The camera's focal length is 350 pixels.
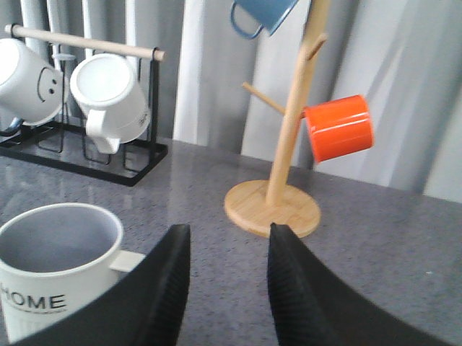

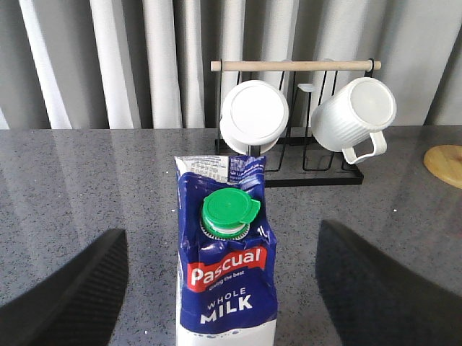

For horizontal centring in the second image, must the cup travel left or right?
left

